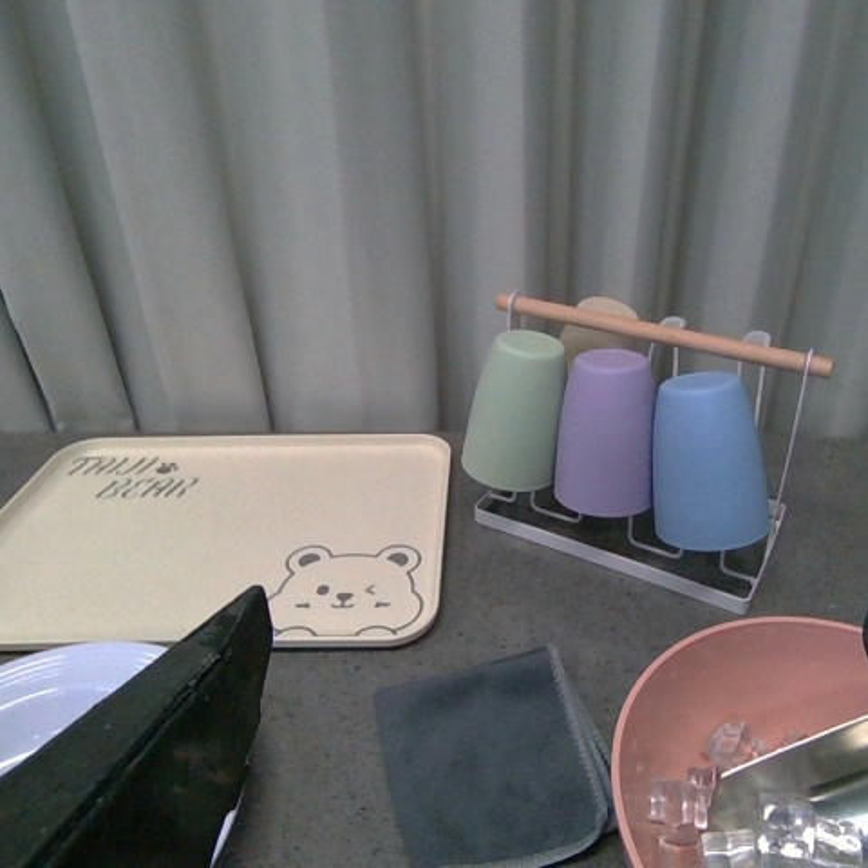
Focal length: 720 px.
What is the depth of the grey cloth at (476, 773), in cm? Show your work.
True size: about 12.3 cm
Edge pixels: (391, 795), (602, 741)
Size in the image = sqrt((602 - 391)^2 + (795 - 741)^2) = 218 px
Distance = focal length * true size / size in the image = 720 * 12.3 / 218 = 40.6 cm
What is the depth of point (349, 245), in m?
0.64
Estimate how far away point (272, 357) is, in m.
0.73
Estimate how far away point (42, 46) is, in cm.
59.1
